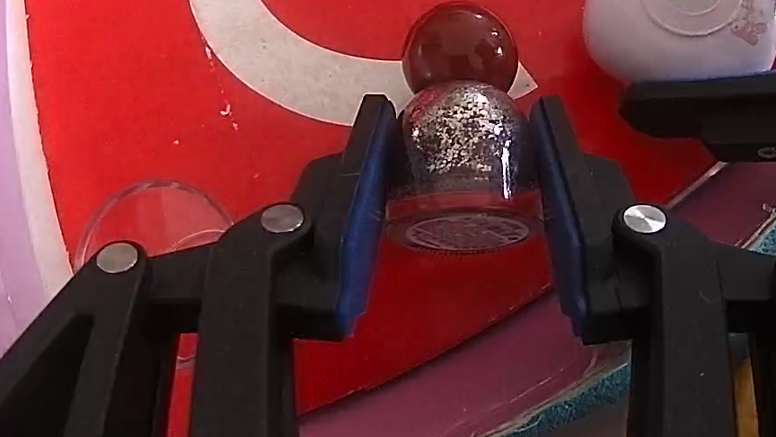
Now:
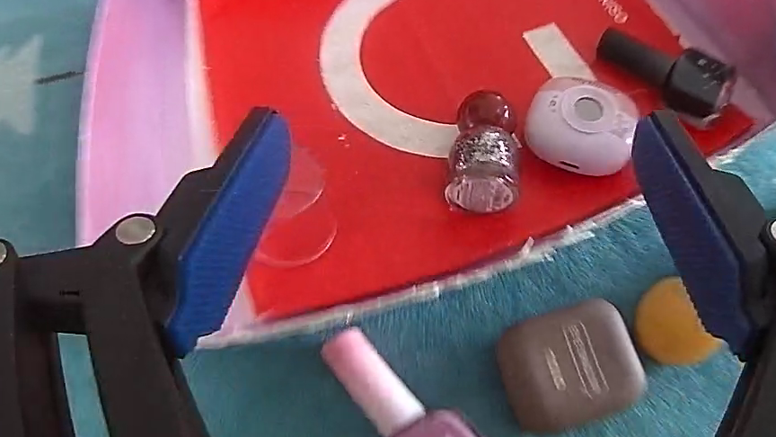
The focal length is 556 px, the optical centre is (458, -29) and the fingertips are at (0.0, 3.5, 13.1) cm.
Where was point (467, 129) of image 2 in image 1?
[425, 86]
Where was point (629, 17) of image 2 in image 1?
out of view
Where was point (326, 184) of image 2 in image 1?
[204, 204]
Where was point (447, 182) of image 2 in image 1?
[401, 198]
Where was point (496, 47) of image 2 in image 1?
out of view
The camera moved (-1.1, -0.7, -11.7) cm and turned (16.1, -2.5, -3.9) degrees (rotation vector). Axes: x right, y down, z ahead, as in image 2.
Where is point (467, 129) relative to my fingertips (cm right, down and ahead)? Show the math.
In image 1: (425, 86)
Lens distortion: small
Without the rotation = (425, 86) rotated by (-16.1, 2.5, 3.9) degrees = (433, 261)
Disparity in y = 261 - 129 = 132 px
Pixels from centre = 261 - (-29) = 290 px
Depth = (focal length * move down - pixels from centre * move ahead) / disparity = (556 * (-0.7) - 290 * (-11.7)) / 132 = (-389.2 - (-3393)) / 132 = 3003.8 / 132 = 22.8 cm
Right of the camera ~ 0.4 cm
Down from the camera ~ 6.6 cm
From the fingertips = (right, down, depth) - fingertips = (0.4, 6.6, 22.8) - (0.0, 3.5, 13.1) = (0.4, 3.1, 9.7) cm
Between the fingers? no
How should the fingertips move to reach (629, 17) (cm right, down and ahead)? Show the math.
In image 1: out of view, so can't triangulate
Estimated depth ~ 31.1 cm
Right of the camera ~ 9.9 cm
Down from the camera ~ 2.6 cm
From the fingertips = (right, down, depth) - fingertips = (9.9, 2.6, 31.1) - (0.0, 3.5, 13.1) = (9.9, -0.9, 18.0) cm
Between the fingers? no
